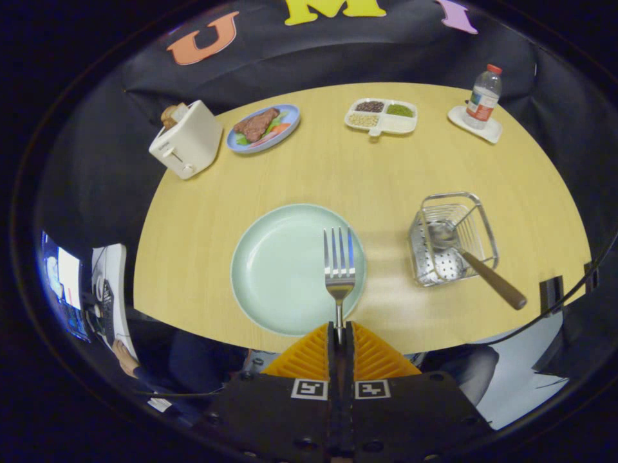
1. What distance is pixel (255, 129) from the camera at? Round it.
18 inches
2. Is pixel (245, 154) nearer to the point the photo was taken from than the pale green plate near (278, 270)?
No
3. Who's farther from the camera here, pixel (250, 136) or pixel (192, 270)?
Pixel (250, 136)
